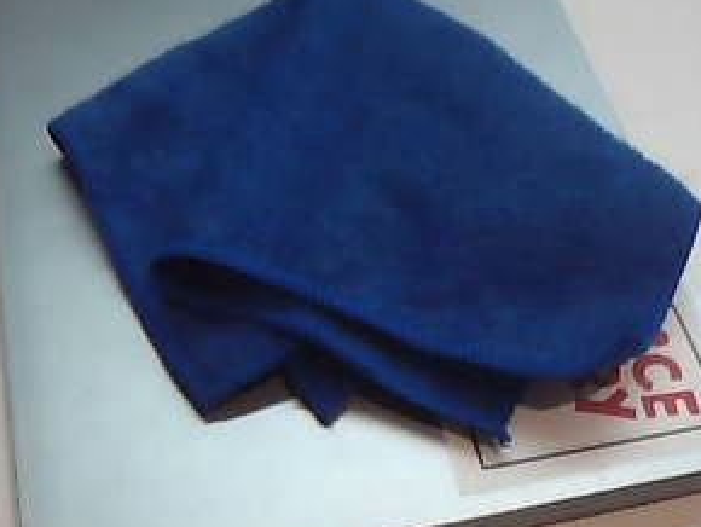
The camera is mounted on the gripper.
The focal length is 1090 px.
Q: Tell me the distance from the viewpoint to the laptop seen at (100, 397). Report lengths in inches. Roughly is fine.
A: 14 in
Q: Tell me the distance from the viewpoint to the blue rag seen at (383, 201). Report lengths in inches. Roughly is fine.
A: 14 in
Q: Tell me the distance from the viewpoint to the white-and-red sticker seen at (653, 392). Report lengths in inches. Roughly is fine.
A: 13 in
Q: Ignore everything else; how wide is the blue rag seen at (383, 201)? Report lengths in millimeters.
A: 160 mm
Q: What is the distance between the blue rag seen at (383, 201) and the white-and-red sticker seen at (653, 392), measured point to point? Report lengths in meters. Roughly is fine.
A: 0.10 m
